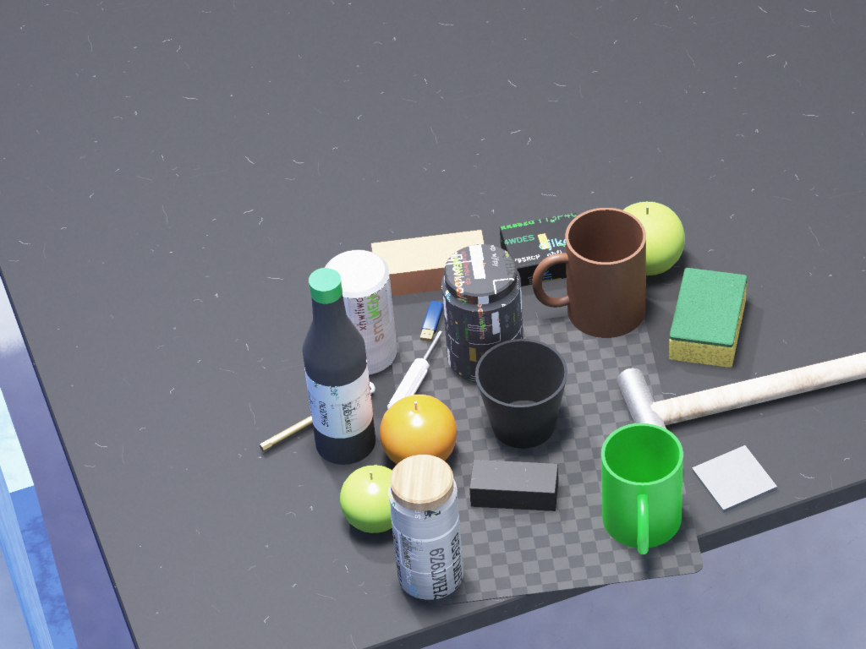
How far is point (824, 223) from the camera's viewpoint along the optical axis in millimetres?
2678

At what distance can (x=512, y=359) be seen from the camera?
249.4 cm

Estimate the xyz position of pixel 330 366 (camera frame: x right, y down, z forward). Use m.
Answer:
(-0.097, 0.039, 2.385)

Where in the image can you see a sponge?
(708, 317)

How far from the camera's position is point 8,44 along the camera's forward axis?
116.44 inches

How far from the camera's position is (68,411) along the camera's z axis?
255.6 cm

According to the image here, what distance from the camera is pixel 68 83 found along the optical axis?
2904mm

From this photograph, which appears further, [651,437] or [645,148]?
[645,148]

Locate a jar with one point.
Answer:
(425, 526)

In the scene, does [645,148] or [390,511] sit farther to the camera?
[645,148]

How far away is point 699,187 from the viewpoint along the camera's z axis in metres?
2.727

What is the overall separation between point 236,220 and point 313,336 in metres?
0.387

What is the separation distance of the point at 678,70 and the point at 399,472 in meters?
0.776

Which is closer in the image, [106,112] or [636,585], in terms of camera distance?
[106,112]

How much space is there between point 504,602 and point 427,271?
1.359 ft

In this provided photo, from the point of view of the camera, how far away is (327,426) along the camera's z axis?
8.036 feet

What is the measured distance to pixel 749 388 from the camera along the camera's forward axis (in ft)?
8.173

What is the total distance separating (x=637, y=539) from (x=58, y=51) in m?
0.988

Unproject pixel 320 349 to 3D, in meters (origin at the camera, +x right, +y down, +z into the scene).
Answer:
(-0.105, 0.023, 2.379)
